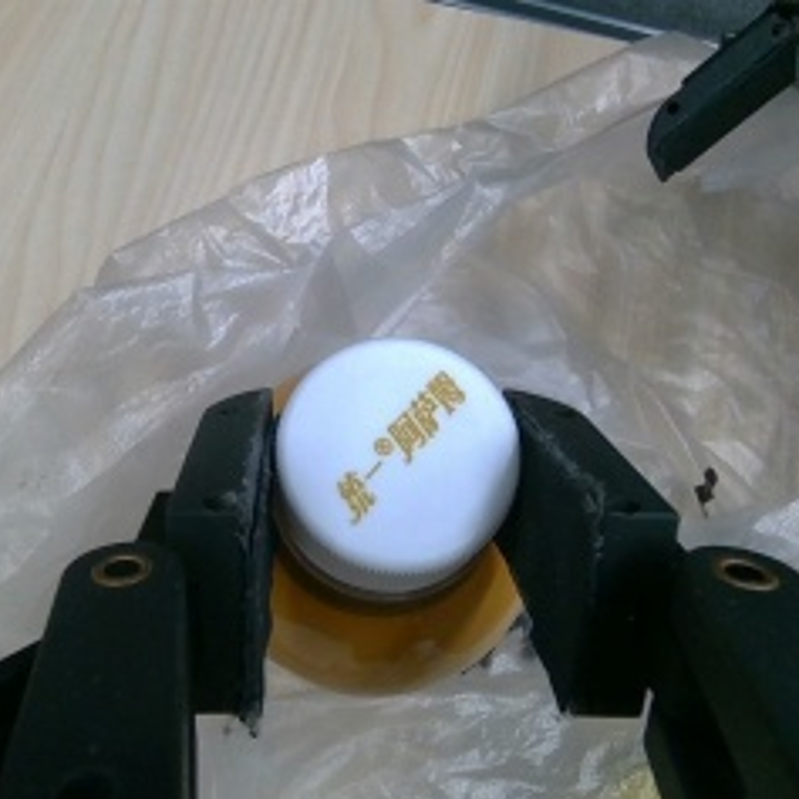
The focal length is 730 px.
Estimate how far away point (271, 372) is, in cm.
20.5
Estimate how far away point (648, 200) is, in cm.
29.3
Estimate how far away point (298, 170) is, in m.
0.24
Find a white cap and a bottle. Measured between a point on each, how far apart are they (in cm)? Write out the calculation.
White cap: at (396, 446), depth ~ 9.3 cm
Bottle: at (396, 601), depth ~ 9.7 cm
Gap in the image plane ~ 2.1 cm
Depth gap = 9.7 - 9.3 = 0.4 cm
Distance = sqrt(gap in the image plane**2 + depth gap**2) = sqrt(2.1**2 + 0.4**2) = 2.1 cm
